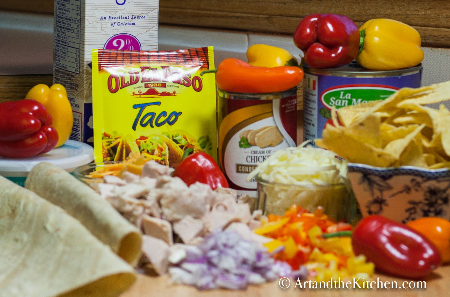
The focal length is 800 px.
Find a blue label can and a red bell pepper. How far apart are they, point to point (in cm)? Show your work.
Blue label can: at (347, 90), depth ≈ 66.0 cm
Red bell pepper: at (393, 247), depth ≈ 54.4 cm
Difference in the image plane ≈ 11.7 cm
Depth difference = 66.0 - 54.4 = 11.6 cm
Total distance = √(difference in the image plane² + depth difference²) = √(11.7² + 11.6²) = 16.5 cm
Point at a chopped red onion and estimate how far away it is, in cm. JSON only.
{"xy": [228, 264], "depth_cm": 54.0}
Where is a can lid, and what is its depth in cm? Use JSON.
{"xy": [360, 70], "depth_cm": 67.1}
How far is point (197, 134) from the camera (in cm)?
75.6
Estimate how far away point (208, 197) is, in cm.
60.1
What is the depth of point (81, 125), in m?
0.756
